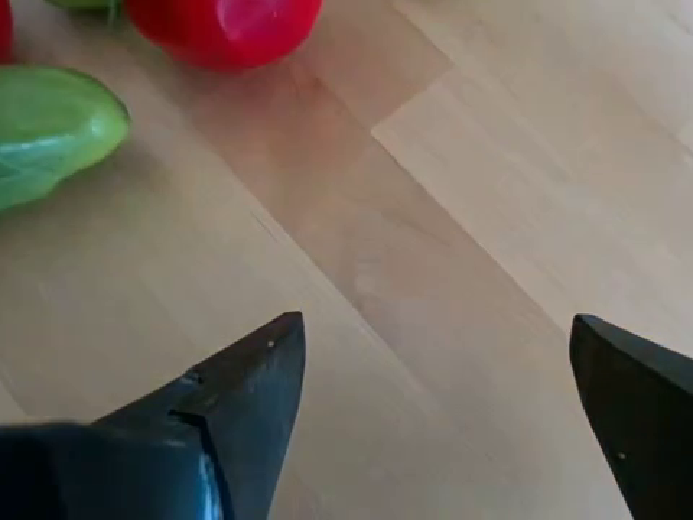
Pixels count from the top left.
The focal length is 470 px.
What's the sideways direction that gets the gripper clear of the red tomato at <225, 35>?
Right.
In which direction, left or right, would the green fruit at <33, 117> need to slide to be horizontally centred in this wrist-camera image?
Right.
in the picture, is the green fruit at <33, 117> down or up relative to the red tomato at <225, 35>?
Down.
